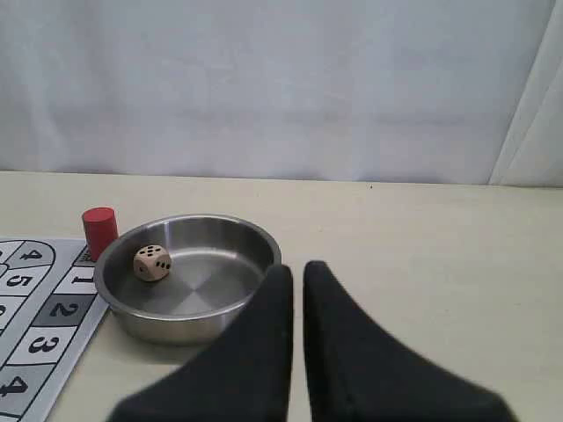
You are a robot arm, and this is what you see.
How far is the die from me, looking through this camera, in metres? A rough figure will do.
0.45 m
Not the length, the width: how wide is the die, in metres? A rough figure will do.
0.04 m
